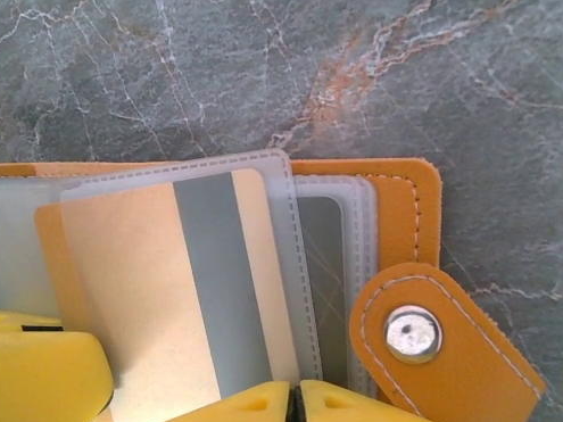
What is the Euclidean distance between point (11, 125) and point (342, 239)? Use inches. About 3.8 inches.
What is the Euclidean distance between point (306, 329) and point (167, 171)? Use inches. About 1.7 inches.
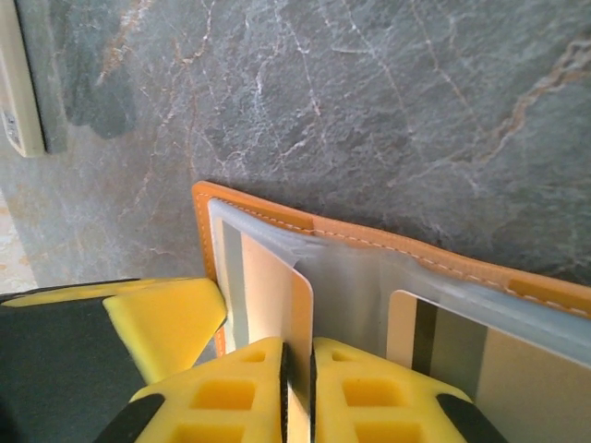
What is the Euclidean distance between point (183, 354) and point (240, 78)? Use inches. About 3.3 inches.
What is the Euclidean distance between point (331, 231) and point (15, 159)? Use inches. About 13.8 inches.
